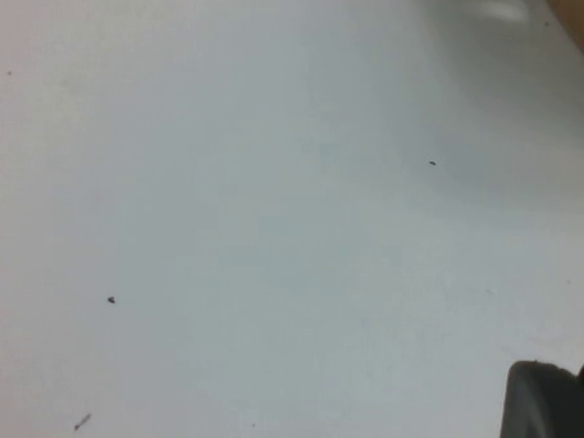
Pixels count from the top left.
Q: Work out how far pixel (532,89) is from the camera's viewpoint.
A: 44.0 cm.
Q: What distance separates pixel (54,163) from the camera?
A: I'd say 33.3 cm.
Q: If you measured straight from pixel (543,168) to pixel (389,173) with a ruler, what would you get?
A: Estimated: 7.8 cm.
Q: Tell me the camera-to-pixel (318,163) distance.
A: Roughly 35.9 cm from the viewpoint.
